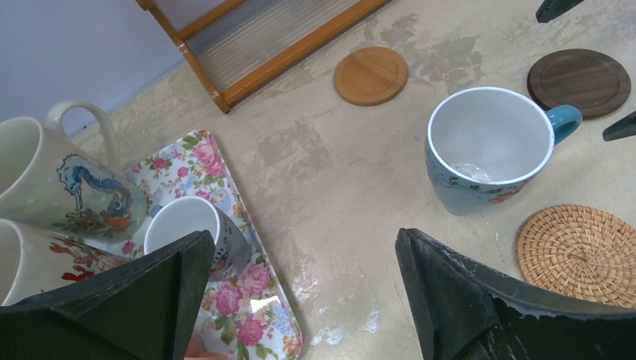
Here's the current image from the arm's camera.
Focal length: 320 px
**Say how far the tool tip is from the dark brown coaster located at (577, 78).**
~355 millimetres

**Q: lateral offset of the floral tray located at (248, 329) from the end effector's fingertips.**
left: 63 millimetres

**is the cream mug located at (67, 195) left of the jaws
Answer yes or no.**
yes

**Would moving the gripper 32 millimetres in its pointing direction leave it still before the floral tray? Answer yes or no.**
no

**In the direction the gripper is pointing, how far off is the cream mug located at (67, 195)?**
~105 millimetres

